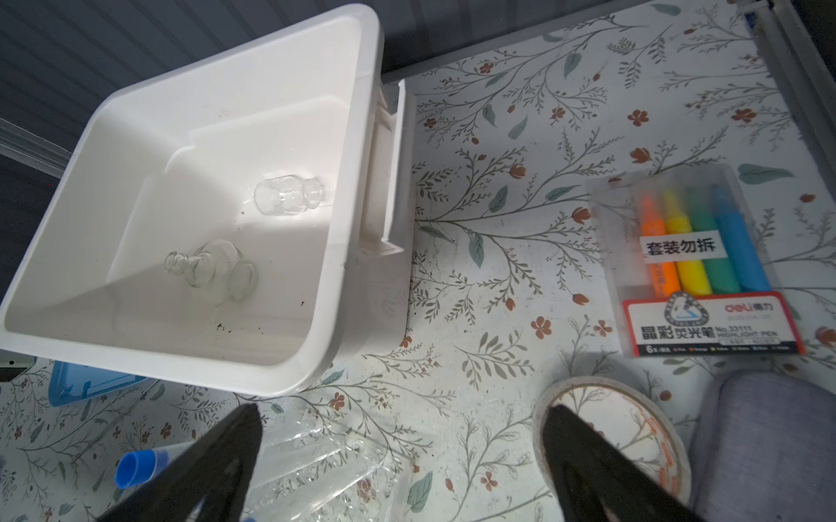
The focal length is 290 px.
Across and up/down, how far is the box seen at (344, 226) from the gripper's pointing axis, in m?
Left by 0.027 metres, then up by 0.033 metres
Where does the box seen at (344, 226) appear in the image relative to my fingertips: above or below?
Above
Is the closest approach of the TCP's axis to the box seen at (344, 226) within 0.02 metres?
No
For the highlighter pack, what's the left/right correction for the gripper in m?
Right by 0.222 metres
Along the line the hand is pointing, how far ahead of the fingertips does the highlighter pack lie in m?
~0.128 metres
